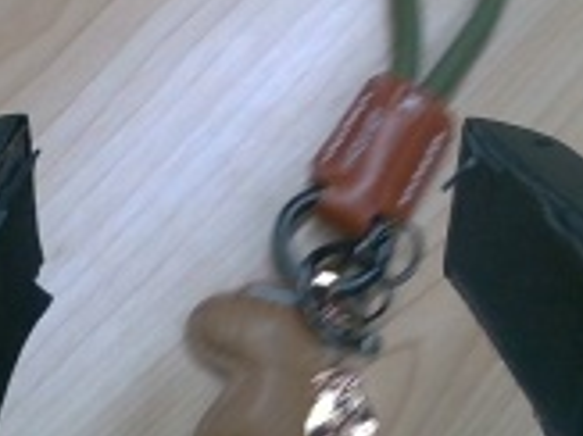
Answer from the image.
How far off is the keychain at (345, 294) from whoever took this picture? (Unit: inches) Tell me briefly.
The camera is 7.1 inches from the keychain at (345, 294).
Quick check: how far is pixel (48, 83) from the keychain at (345, 294)? (Unit: inches) Tell me briefly.
approx 3.6 inches
Is the camera more than 16 inches away from pixel (144, 116)? True or false?
False.
Give me the depth of pixel (323, 280). (Unit: inches) Tell me briefly.
Maybe 7.0 inches.
Pixel (377, 58) is how far from the camera? (Unit: inches) Tell me briefly.
Roughly 8.2 inches from the viewpoint.
What's the distance from my viewpoint to pixel (452, 5)? (Unit: inches) Tell me briefly.
Its depth is about 8.6 inches.
Find the depth of pixel (48, 83). (Unit: inches) Tell me briefly.
Looks like 7.6 inches.
Let me know the depth of pixel (448, 33). (Unit: inches) Tell me briefly.
Roughly 8.4 inches.
